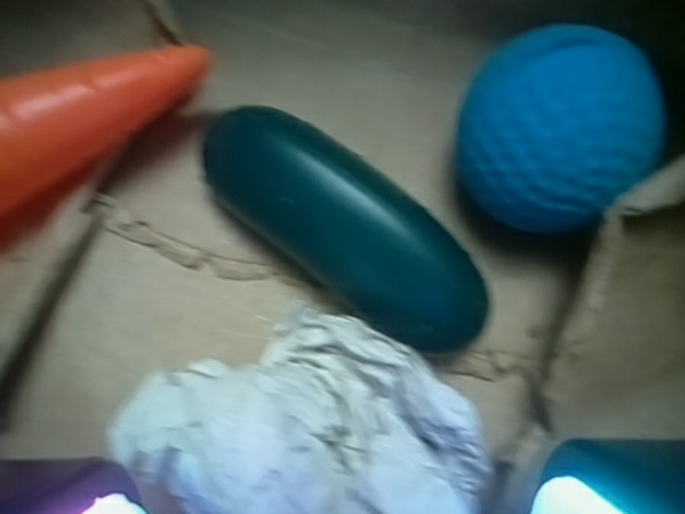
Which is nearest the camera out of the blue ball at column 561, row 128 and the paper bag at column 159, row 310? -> the blue ball
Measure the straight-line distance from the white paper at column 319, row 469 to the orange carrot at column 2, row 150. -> 84mm
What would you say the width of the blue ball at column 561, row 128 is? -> 39mm
